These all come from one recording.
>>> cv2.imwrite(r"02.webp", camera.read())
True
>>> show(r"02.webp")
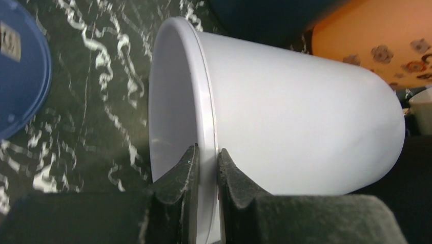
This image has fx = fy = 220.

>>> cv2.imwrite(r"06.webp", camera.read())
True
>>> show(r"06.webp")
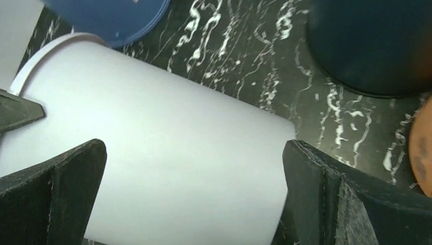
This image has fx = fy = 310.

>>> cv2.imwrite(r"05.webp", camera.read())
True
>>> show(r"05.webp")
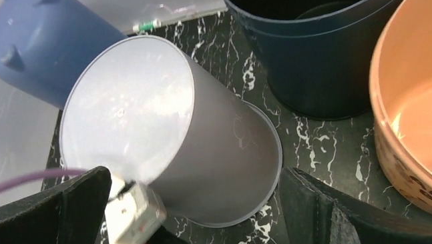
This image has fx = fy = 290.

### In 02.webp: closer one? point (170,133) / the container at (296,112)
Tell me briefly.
The container at (296,112) is nearer.

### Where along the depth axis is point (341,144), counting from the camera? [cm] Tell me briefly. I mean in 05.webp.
It's 47.3 cm away.

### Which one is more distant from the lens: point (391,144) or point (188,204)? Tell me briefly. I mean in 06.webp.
The farther one is point (391,144).

